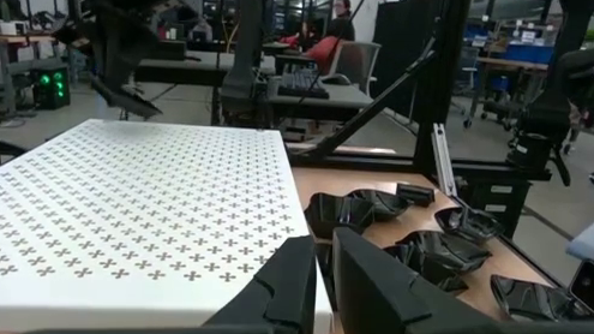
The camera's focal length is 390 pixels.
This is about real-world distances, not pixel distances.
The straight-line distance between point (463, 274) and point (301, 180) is 0.342 meters.
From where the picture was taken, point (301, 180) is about 0.709 meters away.
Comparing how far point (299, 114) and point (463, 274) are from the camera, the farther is point (299, 114).
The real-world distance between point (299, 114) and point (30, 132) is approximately 3.620 meters.
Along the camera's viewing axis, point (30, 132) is 3.688 meters out.
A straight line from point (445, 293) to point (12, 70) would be 5.630 meters long.
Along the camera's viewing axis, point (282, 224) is 0.240 meters out.
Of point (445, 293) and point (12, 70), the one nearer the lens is point (445, 293).
